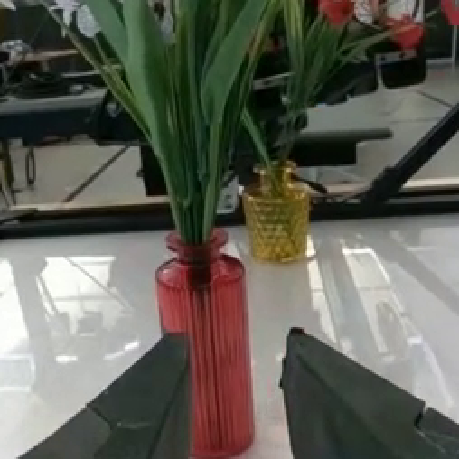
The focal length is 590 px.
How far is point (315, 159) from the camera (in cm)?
100.9
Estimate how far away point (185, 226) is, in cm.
31.1
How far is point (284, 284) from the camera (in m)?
0.577
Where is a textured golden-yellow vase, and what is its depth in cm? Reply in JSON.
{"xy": [277, 224], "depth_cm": 60.7}
